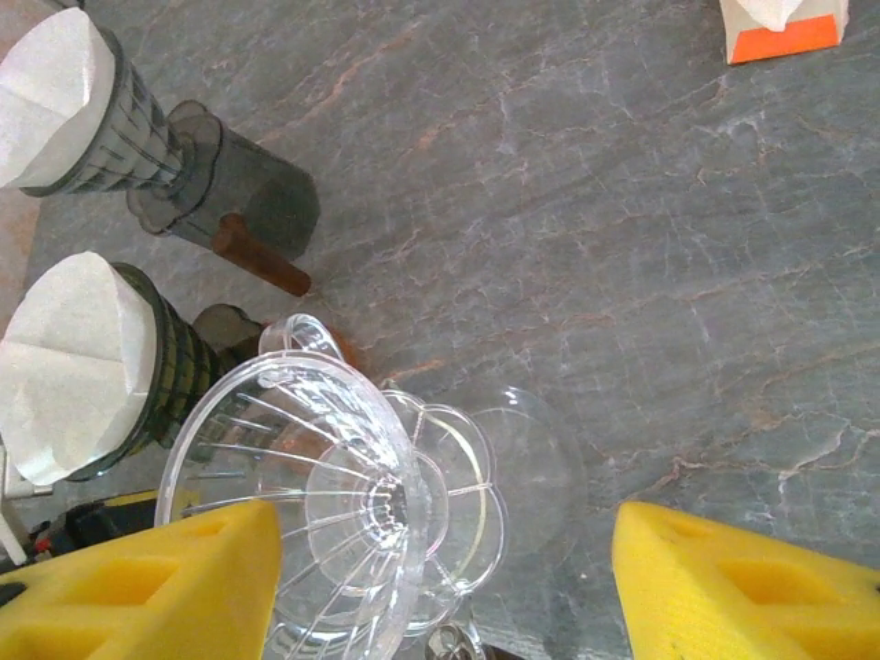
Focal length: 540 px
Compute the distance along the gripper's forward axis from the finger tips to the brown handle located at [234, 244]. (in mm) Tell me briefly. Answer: Around 262 millimeters to go.
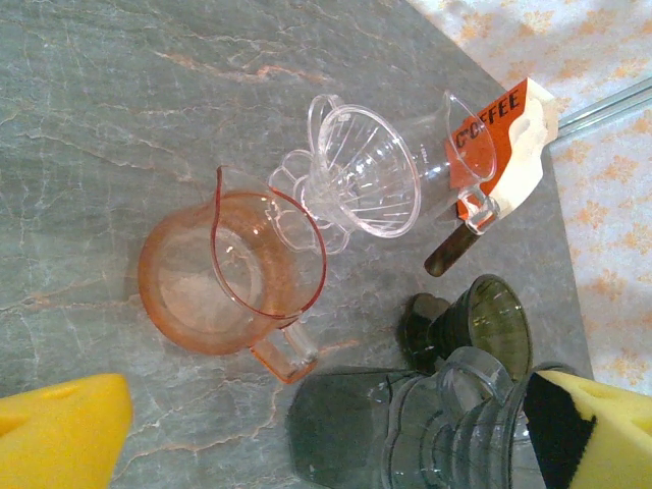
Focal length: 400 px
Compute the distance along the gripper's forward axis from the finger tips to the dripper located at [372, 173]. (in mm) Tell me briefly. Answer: Around 267 millimeters to go.
